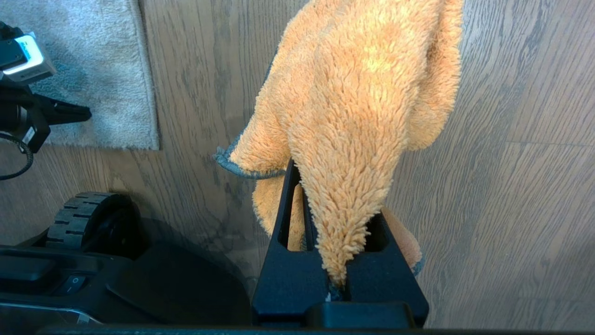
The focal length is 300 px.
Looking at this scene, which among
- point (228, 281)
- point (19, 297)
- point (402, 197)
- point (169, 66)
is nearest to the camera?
point (19, 297)

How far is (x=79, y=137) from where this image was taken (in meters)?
0.449

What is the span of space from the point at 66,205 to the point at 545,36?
70.3 centimetres

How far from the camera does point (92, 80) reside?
0.420m

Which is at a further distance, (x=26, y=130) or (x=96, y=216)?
(x=96, y=216)

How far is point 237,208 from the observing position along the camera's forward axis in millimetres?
518

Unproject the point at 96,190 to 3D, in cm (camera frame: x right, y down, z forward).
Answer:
(-35.2, 4.2, 51.9)

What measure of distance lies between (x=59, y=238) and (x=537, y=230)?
751 millimetres

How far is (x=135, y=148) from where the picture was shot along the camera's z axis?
464 mm

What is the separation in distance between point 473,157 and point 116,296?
1.713ft

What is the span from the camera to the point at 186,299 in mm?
438

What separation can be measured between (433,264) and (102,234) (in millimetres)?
568

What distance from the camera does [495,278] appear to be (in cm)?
56.2

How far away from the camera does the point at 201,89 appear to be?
1.437ft

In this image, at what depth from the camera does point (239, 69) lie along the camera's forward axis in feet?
1.390

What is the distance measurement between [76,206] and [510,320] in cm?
81.6

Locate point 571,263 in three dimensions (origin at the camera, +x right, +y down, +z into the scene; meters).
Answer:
(0.488, 0.173, 0.522)

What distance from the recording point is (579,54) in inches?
15.74

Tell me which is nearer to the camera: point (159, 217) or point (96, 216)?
point (96, 216)

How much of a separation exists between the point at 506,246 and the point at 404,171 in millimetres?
261

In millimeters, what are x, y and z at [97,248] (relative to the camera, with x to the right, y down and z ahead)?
(-290, 119, 428)

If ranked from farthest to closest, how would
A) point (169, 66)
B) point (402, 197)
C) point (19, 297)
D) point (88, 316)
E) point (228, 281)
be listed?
point (228, 281) → point (402, 197) → point (169, 66) → point (19, 297) → point (88, 316)

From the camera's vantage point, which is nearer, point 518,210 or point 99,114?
point 99,114
